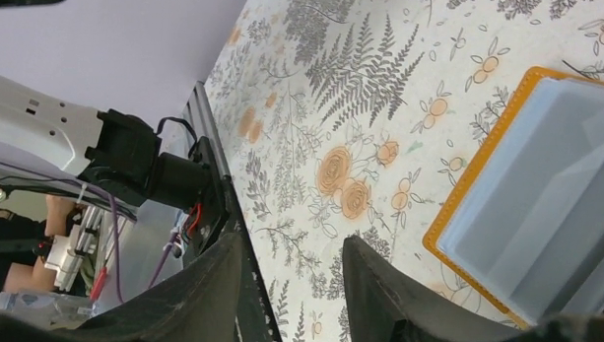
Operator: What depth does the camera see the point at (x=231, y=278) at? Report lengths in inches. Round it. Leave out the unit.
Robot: 5
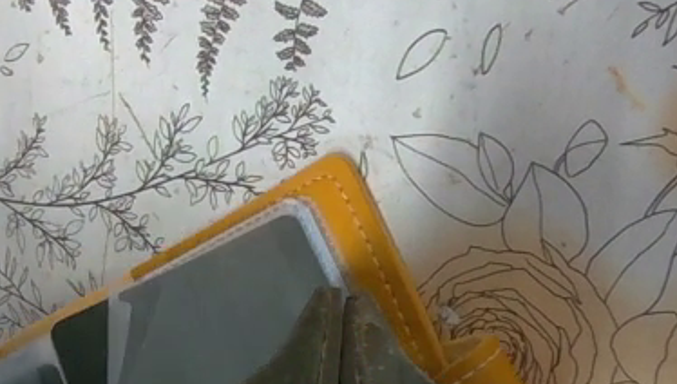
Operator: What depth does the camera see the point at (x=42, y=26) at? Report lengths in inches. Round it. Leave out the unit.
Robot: 8
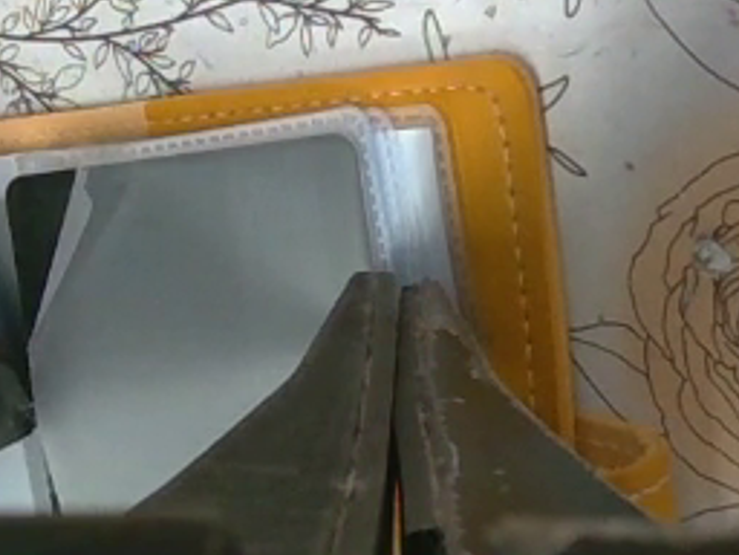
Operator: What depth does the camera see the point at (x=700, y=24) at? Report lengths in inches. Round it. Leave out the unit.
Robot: 5
